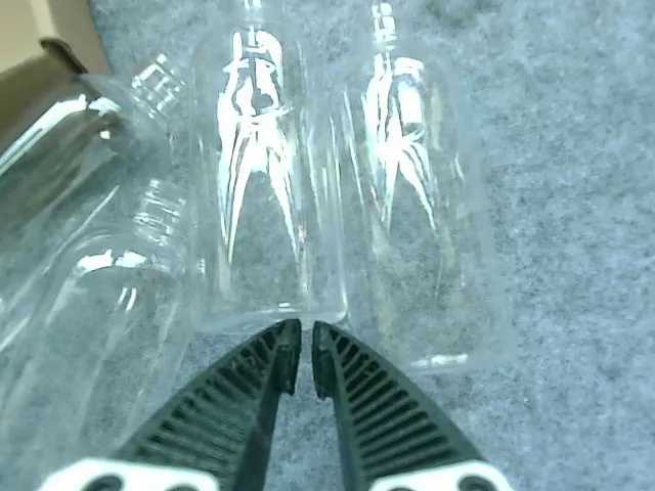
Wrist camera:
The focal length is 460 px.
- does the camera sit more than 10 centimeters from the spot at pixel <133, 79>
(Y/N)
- Y
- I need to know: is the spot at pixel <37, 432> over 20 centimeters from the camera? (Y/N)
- N
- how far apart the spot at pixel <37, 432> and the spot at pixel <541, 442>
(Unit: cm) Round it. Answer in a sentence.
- A string stretched from the spot at pixel <37, 432> to the spot at pixel <541, 442> would measure 15 centimeters.
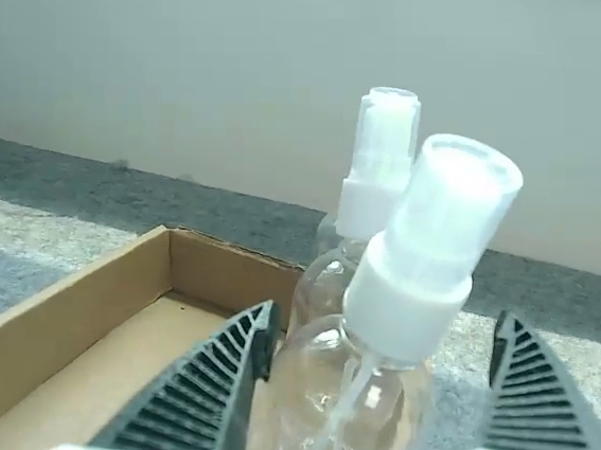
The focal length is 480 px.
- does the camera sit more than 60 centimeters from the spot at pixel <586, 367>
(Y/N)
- N
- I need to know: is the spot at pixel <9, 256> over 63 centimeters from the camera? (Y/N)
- N
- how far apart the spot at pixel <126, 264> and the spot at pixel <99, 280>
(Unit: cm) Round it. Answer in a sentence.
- A string stretched from the spot at pixel <126, 264> to the spot at pixel <99, 280> would measure 2 centimeters.
